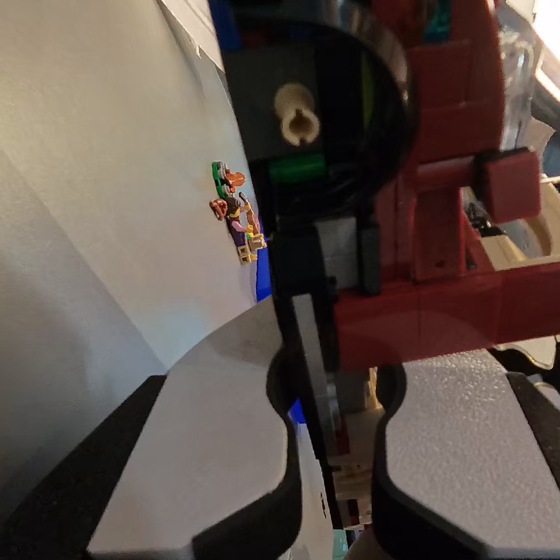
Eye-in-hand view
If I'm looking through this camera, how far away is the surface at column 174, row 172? In camera coordinates, the surface at column 174, row 172 has a depth of 25.9 cm.
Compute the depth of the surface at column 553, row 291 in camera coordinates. Looking through the camera, the surface at column 553, row 291 is about 8.3 cm away.
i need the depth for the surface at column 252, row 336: As far as I can tell, the surface at column 252, row 336 is 10.6 cm from the camera.
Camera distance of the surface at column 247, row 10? The photo places the surface at column 247, row 10 at a depth of 6.8 cm.
